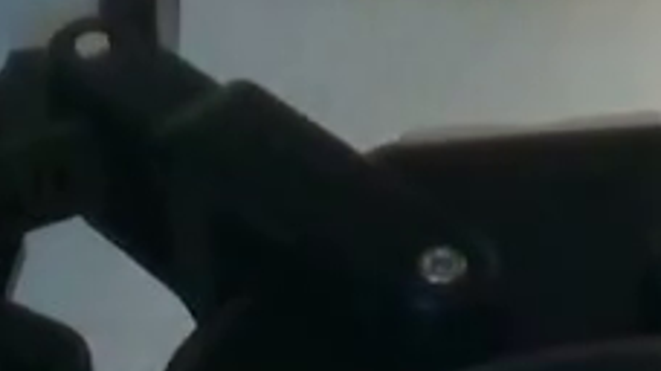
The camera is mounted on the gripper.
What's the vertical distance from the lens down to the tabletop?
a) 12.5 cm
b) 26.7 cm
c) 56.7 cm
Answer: b
